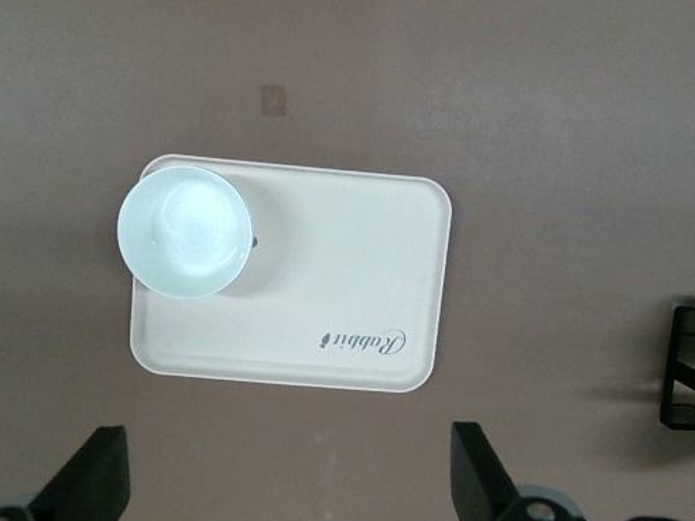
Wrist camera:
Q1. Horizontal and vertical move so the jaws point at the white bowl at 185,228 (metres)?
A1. Left: 0.125 meters and up: 0.030 meters

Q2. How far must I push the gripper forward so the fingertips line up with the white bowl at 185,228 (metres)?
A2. 0.364 meters

